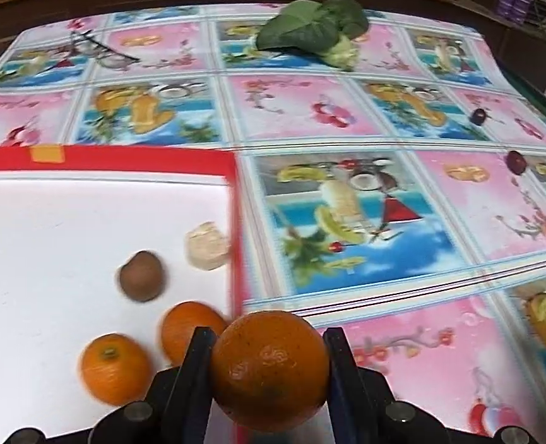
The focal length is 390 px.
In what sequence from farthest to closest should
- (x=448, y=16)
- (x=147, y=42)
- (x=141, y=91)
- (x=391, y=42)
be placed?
(x=448, y=16) > (x=391, y=42) > (x=147, y=42) > (x=141, y=91)

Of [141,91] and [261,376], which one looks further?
[141,91]

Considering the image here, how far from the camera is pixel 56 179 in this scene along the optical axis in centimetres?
23.7

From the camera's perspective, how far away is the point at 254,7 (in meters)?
0.496

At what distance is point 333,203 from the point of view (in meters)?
0.259

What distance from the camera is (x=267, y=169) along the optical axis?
0.277 metres

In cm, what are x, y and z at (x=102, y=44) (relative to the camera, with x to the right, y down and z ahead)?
(-21.1, -22.3, 41.7)

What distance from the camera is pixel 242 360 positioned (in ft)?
0.311

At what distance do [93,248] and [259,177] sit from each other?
12.2 centimetres

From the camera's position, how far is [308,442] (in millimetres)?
149

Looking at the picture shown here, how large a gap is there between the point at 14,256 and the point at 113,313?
0.251 feet

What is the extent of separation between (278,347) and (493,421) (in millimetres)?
145

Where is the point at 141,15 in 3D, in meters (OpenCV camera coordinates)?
(-0.181, -0.288, 0.465)

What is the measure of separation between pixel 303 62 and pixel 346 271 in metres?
0.303

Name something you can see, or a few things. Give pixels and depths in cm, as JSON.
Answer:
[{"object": "brown round fruit", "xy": [142, 276], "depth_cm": 17.5}, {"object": "orange", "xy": [271, 371], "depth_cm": 9.3}]

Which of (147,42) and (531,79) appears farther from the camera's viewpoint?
(531,79)

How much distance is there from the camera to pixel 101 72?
0.376m

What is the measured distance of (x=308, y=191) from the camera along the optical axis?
26.5 cm
